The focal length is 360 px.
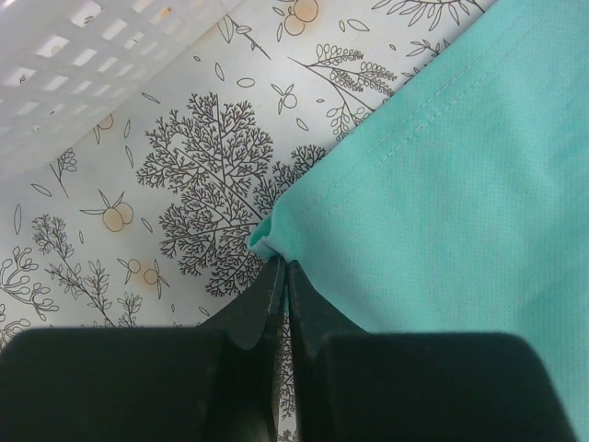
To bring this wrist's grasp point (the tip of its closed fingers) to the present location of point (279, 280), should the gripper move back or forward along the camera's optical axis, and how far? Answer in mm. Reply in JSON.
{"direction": "back", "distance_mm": 31}

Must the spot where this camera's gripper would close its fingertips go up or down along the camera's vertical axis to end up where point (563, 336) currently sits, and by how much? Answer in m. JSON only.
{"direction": "down", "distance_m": 0.027}

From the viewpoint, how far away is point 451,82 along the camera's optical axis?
0.139m

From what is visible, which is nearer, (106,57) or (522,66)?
(106,57)

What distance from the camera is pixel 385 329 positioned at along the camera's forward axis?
0.493 ft

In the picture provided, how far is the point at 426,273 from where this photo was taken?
148 mm

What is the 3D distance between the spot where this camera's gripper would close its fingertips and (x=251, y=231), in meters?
0.021

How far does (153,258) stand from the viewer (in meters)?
0.159

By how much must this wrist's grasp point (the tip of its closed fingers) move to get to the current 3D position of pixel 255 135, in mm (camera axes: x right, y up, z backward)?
(-12, 55, -1)

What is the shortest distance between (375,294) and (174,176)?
0.098 m

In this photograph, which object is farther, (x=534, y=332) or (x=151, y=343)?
(x=534, y=332)

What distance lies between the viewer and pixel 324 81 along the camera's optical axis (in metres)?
0.145

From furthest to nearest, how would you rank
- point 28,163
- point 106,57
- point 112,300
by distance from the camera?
point 112,300 → point 28,163 → point 106,57

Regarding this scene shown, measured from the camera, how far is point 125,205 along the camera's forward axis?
15.8 centimetres

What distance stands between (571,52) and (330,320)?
14.0 centimetres

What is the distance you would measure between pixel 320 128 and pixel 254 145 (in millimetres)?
28

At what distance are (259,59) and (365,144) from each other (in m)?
0.056

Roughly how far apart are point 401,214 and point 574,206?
0.066m

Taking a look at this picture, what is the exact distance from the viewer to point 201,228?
0.156 metres

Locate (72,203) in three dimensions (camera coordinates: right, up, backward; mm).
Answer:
(-97, 9, -161)

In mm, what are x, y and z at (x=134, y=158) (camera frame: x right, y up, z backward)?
(-66, 28, -156)

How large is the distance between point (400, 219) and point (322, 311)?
71 millimetres

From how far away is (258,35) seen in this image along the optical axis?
0.146 m

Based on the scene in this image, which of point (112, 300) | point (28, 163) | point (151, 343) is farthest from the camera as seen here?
point (112, 300)

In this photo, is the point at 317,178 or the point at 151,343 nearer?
the point at 151,343

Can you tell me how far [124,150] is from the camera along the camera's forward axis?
15.6 centimetres

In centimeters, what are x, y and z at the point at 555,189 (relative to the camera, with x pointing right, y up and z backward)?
(10.5, 1.4, -13.9)
